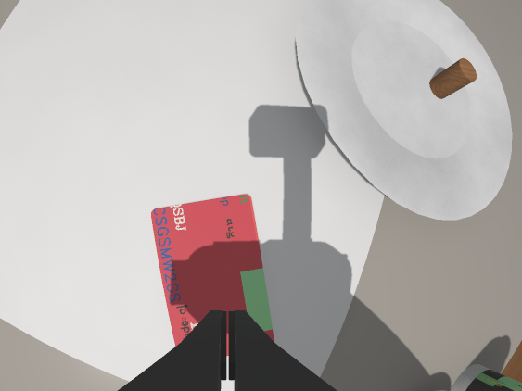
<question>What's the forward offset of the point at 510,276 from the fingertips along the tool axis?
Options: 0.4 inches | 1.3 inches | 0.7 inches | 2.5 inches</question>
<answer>2.5 inches</answer>
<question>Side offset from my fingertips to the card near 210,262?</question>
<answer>0.3 inches left</answer>
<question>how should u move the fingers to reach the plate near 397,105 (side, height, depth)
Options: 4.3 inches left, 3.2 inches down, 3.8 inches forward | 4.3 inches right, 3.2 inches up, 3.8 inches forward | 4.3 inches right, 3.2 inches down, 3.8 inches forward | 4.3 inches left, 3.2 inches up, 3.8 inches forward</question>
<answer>4.3 inches right, 3.2 inches up, 3.8 inches forward</answer>
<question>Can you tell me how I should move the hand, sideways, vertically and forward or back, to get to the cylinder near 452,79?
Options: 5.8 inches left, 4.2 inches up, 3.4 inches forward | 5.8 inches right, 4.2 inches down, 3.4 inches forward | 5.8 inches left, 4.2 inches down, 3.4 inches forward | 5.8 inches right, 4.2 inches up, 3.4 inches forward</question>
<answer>5.8 inches right, 4.2 inches up, 3.4 inches forward</answer>
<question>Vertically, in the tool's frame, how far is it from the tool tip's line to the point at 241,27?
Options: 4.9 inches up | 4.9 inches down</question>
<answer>4.9 inches up</answer>
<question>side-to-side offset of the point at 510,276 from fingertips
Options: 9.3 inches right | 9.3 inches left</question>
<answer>9.3 inches right</answer>
